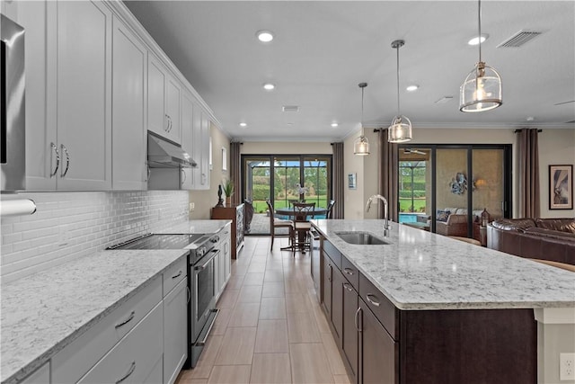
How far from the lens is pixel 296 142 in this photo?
7957mm

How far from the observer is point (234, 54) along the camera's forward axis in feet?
9.63

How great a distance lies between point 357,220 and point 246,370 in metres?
2.51

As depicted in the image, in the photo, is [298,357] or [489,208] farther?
[489,208]

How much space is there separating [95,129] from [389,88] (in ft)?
12.0

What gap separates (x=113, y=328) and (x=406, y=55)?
10.9 feet

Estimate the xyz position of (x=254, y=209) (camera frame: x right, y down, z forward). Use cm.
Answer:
(-93, 48, 805)

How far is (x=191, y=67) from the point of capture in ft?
10.7

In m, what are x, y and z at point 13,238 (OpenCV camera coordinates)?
(-1.34, 0.23, 1.39)

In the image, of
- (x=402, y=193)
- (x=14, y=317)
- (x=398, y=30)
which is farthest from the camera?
(x=402, y=193)

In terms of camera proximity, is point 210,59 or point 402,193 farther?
point 402,193

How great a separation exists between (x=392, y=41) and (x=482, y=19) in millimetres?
703

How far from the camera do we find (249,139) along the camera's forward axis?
780cm

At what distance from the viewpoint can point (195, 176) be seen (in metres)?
3.41

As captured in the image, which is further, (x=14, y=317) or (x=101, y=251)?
(x=101, y=251)

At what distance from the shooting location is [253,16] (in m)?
2.30

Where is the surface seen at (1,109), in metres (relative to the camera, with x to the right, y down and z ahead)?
(-0.85, -0.25, 0.85)

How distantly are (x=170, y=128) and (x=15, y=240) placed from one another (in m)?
1.50

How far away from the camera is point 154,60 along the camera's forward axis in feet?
7.48

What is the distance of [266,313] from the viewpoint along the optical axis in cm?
314

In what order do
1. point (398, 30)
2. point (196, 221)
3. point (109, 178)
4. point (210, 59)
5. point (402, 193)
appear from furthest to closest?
1. point (402, 193)
2. point (196, 221)
3. point (210, 59)
4. point (398, 30)
5. point (109, 178)

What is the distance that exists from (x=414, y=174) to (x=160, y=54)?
566 cm

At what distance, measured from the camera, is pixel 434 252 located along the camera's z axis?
6.53ft
